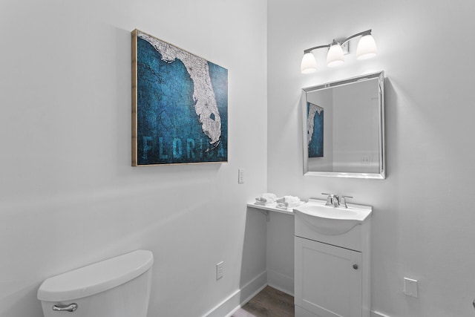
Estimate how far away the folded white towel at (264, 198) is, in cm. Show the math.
Edge pixels: (255, 201), (276, 196)
True size: about 19.2 cm
Size in pixels = sqrt((276 - 255)^2 + (201 - 196)^2) = 22 px
Focal length: about 230 px
Depth = focal length * true size / size in pixels = 230 * 19.2 / 22 = 200.7 cm
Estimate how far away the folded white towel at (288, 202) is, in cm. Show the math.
Edge pixels: (276, 203), (300, 200)
True size: about 20.1 cm
Size in pixels = sqrt((300 - 276)^2 + (203 - 200)^2) = 24 px
Depth = focal length * true size / size in pixels = 230 * 20.1 / 24 = 192.6 cm
